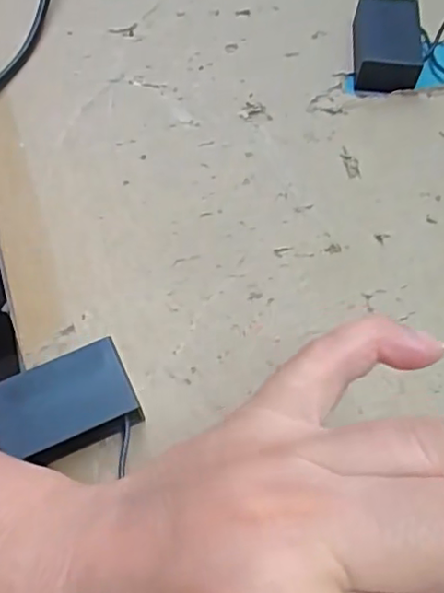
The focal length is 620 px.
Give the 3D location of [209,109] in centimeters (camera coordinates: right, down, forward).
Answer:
(-0.6, -8.8, 29.6)

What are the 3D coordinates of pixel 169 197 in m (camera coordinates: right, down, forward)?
(-0.022, -0.043, 0.267)

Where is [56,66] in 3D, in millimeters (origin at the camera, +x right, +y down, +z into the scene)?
(-82, -114, 309)

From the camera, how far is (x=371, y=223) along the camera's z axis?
26.4 cm

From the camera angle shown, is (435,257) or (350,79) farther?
(350,79)

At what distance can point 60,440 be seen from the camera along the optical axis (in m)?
0.20

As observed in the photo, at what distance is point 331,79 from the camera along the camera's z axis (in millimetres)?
307

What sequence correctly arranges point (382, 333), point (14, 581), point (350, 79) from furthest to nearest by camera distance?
point (350, 79)
point (382, 333)
point (14, 581)

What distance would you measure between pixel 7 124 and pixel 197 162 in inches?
3.63

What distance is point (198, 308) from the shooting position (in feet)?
0.79

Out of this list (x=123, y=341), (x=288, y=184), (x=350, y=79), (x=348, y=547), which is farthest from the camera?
(x=350, y=79)

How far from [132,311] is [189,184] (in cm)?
6.7

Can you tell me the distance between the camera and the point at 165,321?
0.24m

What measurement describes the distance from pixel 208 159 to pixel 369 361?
148 millimetres

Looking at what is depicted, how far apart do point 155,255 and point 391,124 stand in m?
0.13

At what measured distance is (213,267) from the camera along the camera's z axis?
251 mm

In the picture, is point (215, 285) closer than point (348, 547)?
No

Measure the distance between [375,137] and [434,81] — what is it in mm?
47

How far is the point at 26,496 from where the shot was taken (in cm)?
15.5

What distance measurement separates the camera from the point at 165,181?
0.27 metres

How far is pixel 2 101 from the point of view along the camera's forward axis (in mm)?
295

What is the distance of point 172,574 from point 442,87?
10.60 inches
